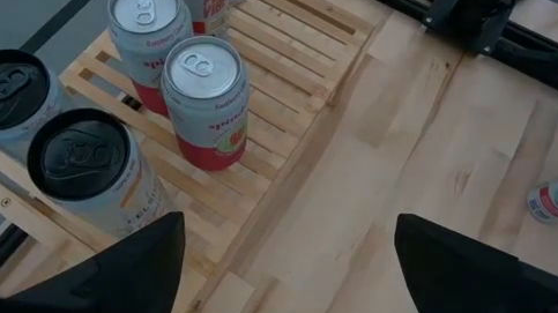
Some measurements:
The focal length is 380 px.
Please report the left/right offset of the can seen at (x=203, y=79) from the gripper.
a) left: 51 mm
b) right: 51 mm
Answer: a)
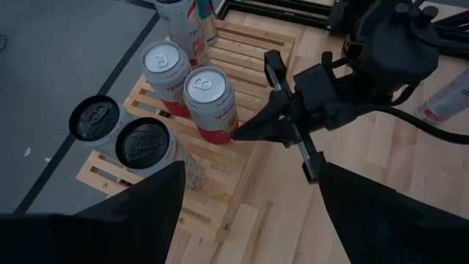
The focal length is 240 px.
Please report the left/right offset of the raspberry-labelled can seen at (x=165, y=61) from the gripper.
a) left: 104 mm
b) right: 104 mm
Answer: a)
